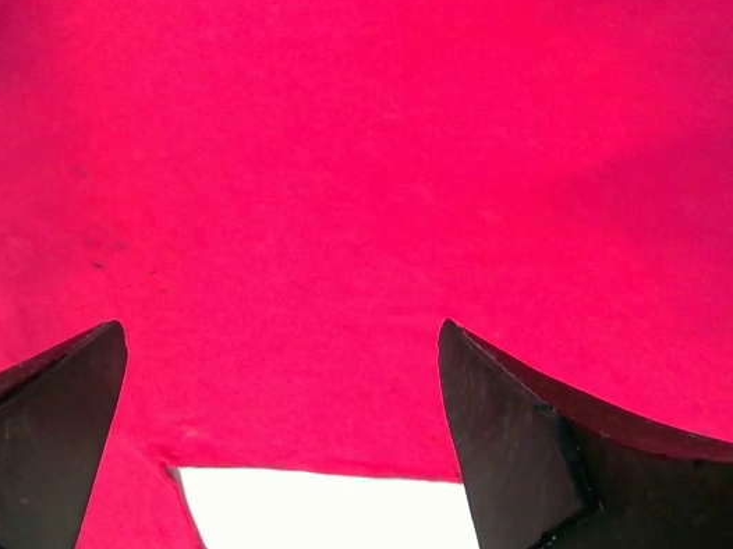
What's the spacing between the jaw tips and the red cloth seen at (276, 153)?
about 171 mm
